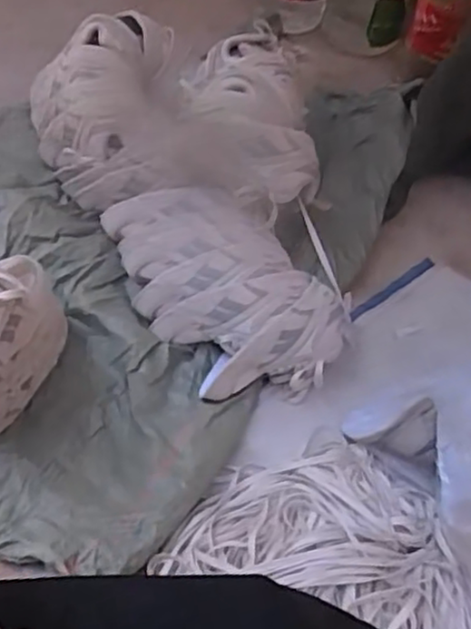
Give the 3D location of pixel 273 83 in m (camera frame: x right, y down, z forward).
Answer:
(0.052, -0.320, 0.966)

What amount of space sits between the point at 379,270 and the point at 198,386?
36.6 cm

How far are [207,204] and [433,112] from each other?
451mm

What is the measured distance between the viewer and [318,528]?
0.725 meters

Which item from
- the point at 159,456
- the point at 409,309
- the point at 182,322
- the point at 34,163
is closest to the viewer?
the point at 159,456

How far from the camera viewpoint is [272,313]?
853mm

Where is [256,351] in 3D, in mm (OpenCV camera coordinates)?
(25, 45, 857)

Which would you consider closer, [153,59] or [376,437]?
[376,437]

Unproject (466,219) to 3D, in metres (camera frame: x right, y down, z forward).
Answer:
(0.383, -0.159, 1.190)

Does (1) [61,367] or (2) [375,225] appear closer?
(1) [61,367]

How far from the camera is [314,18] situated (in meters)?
1.494

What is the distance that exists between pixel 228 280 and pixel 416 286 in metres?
0.349

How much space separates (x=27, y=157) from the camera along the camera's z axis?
1.123 metres

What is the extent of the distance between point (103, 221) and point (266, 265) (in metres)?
0.269

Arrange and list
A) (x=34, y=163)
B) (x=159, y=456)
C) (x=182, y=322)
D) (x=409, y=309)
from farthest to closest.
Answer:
(x=34, y=163)
(x=409, y=309)
(x=182, y=322)
(x=159, y=456)

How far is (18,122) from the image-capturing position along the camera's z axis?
1164 mm

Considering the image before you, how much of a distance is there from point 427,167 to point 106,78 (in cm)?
55.5

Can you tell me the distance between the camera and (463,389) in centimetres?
72.7

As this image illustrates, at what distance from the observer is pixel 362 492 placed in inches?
29.88

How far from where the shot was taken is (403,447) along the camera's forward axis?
84.1cm

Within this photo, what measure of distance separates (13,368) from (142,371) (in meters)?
0.167

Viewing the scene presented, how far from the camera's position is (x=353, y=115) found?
1.247 m

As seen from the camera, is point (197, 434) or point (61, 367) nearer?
point (197, 434)
